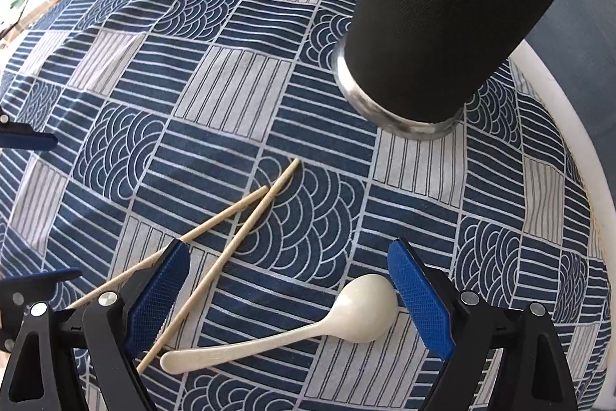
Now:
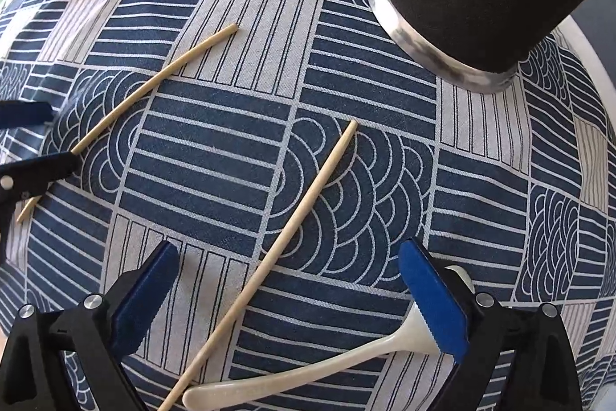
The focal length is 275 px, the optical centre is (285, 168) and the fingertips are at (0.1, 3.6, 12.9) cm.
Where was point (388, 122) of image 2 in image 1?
[330, 162]
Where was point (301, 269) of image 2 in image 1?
[255, 264]
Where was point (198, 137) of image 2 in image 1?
[193, 165]
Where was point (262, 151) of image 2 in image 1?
[236, 179]
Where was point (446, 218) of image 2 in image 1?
[371, 237]
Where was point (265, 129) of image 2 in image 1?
[240, 163]
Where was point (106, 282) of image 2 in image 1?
[115, 266]
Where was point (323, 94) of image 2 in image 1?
[284, 140]
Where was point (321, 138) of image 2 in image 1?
[278, 172]
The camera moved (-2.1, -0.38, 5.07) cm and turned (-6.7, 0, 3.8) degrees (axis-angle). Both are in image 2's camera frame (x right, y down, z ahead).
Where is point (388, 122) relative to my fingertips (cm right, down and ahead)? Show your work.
Same point in image 1: (330, 162)
Lens distortion: too large to triangulate
Depth by eye ~ 12.4 cm
Right of the camera ~ 4.9 cm
Down from the camera ~ -2.2 cm
From the fingertips = (right, down, depth) - fingertips = (4.9, -2.2, 12.4) - (0.1, 3.6, 12.9) = (4.8, -5.8, -0.5) cm
Is that point where the fingertips would close? no
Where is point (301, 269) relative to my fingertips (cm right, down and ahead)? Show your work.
Same point in image 1: (255, 264)
Lens distortion: small
Corrected for the turn = (255, 264) rotated by (6.7, 0, -3.8) degrees = (261, 231)
Parallax in x = 261 - 301 = -40 px
Pixels from centre = 261 - 285 = -24 px
Depth = (focal length * move right - pixels from centre * move ahead) / parallax = (275 * (-2.1) - (-24) * 5.07) / (-40) = (-577.5 - (-121.68)) / (-40) = -455.82 / (-40) = 11.4 cm
Right of the camera ~ 0.7 cm
Down from the camera ~ 4.4 cm
From the fingertips = (right, down, depth) - fingertips = (0.7, 4.4, 11.4) - (0.1, 3.6, 12.9) = (0.6, 0.8, -1.5) cm
Is that point where the fingertips would close? yes
